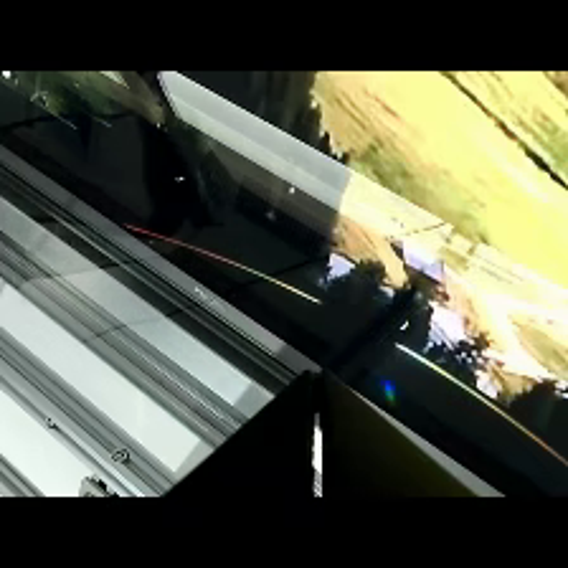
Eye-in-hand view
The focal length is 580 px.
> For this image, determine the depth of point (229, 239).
257 mm.
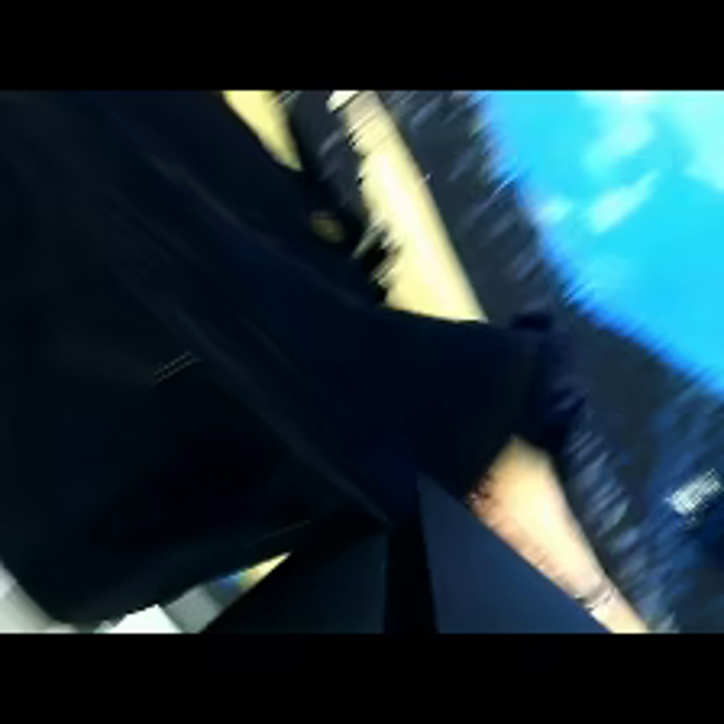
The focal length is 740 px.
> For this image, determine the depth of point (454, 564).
120 mm.
